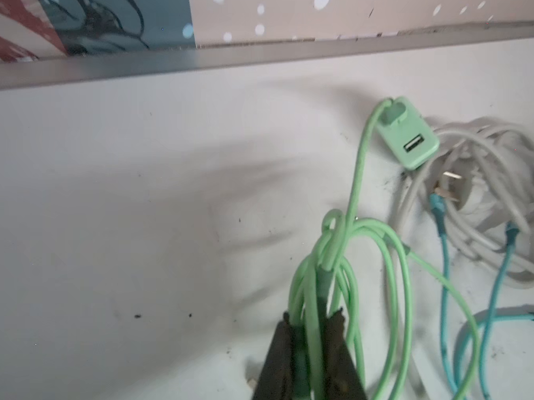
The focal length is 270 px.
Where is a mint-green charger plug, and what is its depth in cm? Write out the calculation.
Position in the image: (407, 136)
Opposite edges: (386, 107), (426, 160)
Apparent span = √((426 - 386)² + (160 - 107)²) = 66 px
Real span ≈ 4.5 cm
Depth = focal length × real span / apparent span = 270 × 4.5 / 66 = 18.4 cm
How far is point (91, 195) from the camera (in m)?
0.14
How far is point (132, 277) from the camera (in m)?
0.14
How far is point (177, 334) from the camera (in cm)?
13.3
